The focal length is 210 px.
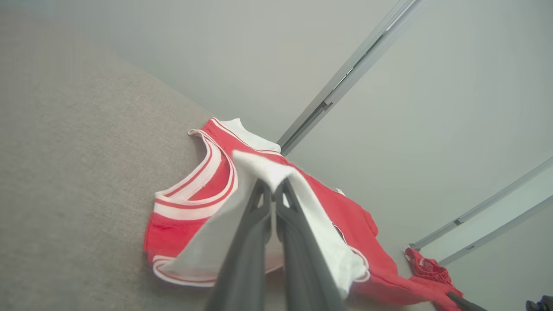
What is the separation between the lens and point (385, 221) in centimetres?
99.6

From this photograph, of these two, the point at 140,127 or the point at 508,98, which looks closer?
the point at 140,127

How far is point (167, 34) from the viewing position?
0.539m

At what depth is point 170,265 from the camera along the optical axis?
0.478 feet

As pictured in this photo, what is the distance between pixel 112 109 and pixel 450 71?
85.9 centimetres

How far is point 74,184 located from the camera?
0.519ft

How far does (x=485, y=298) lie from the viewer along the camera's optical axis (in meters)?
1.144

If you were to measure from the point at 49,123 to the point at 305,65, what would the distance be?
57.7 centimetres

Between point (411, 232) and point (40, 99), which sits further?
point (411, 232)

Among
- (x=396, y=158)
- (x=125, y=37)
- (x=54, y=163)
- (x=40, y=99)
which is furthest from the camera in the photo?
(x=396, y=158)

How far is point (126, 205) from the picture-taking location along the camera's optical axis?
0.567 feet

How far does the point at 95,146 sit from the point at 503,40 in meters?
0.994

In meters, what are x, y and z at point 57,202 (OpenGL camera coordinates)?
(-0.155, -0.026, -0.144)

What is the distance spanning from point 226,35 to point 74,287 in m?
0.597

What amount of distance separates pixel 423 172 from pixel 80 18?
3.970ft

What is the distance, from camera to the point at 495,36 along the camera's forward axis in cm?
57.6

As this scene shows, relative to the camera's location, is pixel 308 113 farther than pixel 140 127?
Yes

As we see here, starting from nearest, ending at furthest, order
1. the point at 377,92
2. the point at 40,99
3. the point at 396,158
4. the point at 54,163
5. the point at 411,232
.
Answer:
the point at 54,163
the point at 40,99
the point at 377,92
the point at 396,158
the point at 411,232

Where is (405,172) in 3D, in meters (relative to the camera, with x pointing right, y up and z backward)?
(0.519, -0.029, -0.844)

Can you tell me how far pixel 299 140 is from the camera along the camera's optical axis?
753 millimetres

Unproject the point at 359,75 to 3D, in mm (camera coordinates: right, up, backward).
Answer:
(252, 274, -635)

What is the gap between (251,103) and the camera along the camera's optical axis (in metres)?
0.658

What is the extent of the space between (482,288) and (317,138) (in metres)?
1.343
